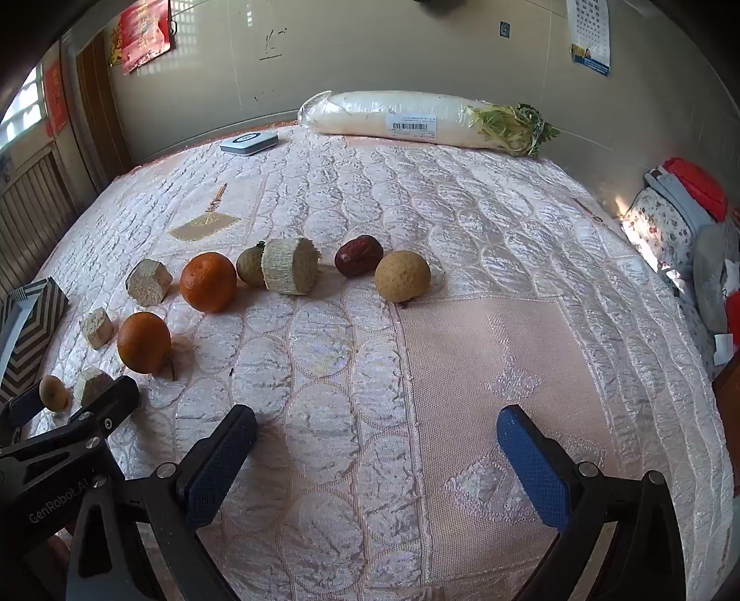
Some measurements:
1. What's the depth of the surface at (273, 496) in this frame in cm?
around 9.1cm
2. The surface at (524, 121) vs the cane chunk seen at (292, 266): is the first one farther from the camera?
yes
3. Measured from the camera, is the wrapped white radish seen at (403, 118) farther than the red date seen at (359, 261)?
yes
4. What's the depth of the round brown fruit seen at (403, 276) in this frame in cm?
around 13.3cm
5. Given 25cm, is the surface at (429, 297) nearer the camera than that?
yes
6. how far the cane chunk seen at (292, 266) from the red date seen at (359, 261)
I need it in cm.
around 3.8cm
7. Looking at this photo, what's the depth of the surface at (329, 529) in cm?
around 8.4cm
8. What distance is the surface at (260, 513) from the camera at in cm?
around 8.6cm
